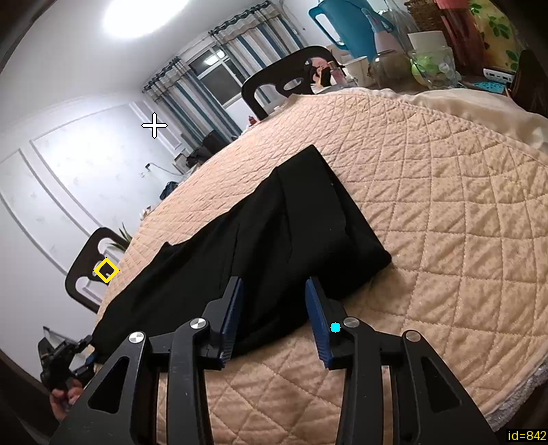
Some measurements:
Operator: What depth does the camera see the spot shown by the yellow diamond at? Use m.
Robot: 0.719
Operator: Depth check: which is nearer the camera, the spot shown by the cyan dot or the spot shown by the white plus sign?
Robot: spot shown by the cyan dot
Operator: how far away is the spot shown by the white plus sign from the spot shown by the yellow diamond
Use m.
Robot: 3.486
